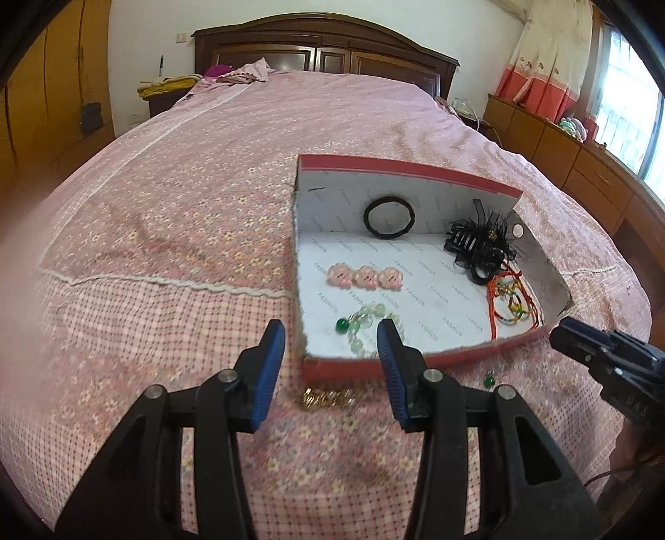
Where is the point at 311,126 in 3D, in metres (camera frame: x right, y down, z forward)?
(-0.041, -0.336, 0.554)

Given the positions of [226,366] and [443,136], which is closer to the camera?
[226,366]

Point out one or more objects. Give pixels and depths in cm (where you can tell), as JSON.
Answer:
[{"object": "red box", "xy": [416, 168], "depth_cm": 22.4}, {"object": "bed", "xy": [208, 208], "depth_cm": 27.6}, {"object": "green bead bracelet", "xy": [366, 324]}]

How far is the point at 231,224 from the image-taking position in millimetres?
261

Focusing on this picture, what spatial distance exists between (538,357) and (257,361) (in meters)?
0.26

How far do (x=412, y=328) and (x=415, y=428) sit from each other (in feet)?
0.46

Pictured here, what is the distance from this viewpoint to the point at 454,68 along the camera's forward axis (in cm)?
148.3

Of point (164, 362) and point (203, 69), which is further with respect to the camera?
point (203, 69)

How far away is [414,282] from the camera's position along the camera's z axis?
0.23 metres

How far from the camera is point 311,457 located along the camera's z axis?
0.404 feet

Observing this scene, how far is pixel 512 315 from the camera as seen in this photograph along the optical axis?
0.704ft

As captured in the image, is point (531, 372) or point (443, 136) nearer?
point (531, 372)

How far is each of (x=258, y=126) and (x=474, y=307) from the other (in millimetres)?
588

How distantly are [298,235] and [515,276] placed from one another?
0.26 m

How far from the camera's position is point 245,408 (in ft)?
0.22

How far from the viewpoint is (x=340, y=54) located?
137.0cm

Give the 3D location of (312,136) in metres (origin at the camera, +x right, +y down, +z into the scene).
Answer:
(-0.034, -0.273, 0.494)

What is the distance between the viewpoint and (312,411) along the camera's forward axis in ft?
0.48
